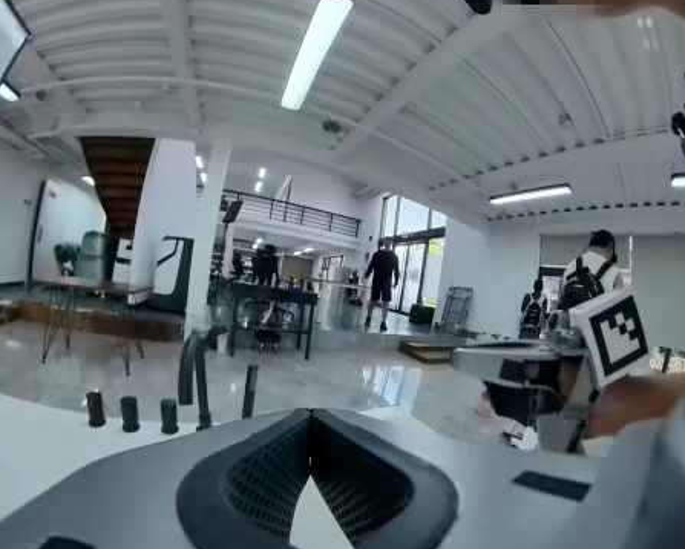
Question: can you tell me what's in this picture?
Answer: a wide-angle view from behind a dark gripper shows a bright, open indoor space with white walls, a shiny floor, tables, a balcony and a few people standing around.

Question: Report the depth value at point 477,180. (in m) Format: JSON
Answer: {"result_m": 3.35}

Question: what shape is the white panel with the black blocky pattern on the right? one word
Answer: square

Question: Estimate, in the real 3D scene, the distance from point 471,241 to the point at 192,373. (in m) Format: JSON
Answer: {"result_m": 6.13}

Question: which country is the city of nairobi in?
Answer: nairobi is in kenya.

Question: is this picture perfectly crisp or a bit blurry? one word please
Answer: blurry

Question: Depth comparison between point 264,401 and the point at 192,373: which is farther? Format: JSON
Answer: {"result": "point 264,401"}

